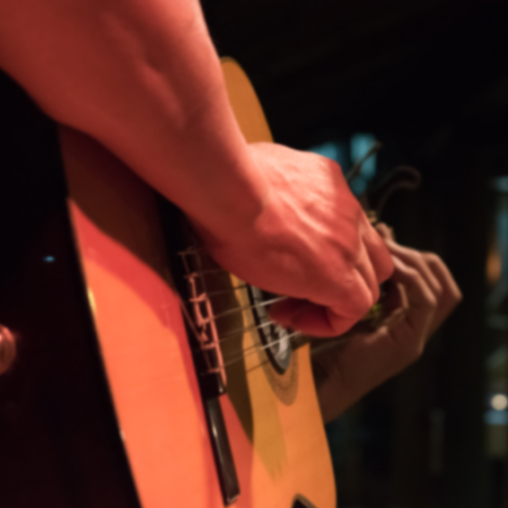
Q1. Estimate how far from the lens the guitar bridge is. Measure in inches.
A1. Around 19.2 inches.

